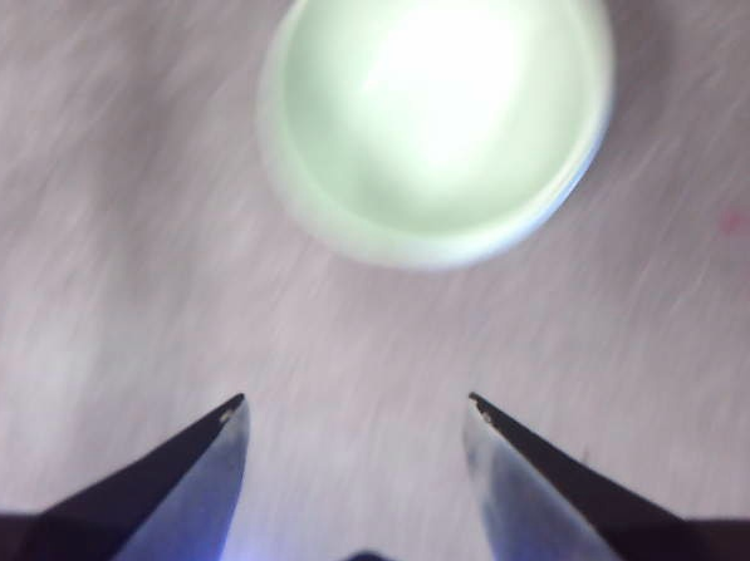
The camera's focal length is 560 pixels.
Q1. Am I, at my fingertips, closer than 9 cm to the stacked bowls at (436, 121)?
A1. No.

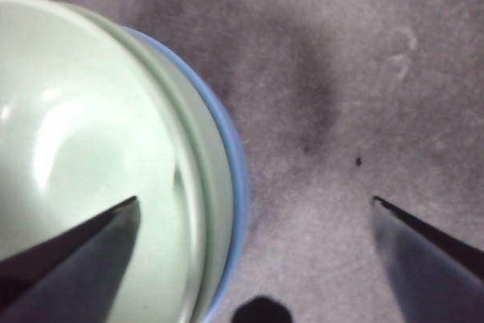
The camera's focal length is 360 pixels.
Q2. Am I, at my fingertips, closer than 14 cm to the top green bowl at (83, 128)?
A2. Yes.

